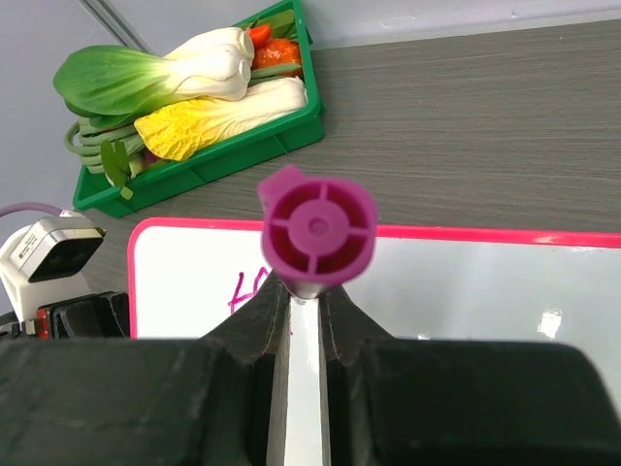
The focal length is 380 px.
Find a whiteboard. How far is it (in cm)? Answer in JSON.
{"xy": [462, 283], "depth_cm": 17.1}
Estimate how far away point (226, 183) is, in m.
0.507
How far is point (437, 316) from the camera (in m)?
0.177
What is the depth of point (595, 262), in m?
0.149
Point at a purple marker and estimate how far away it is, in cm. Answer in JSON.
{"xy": [320, 222], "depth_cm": 5.6}
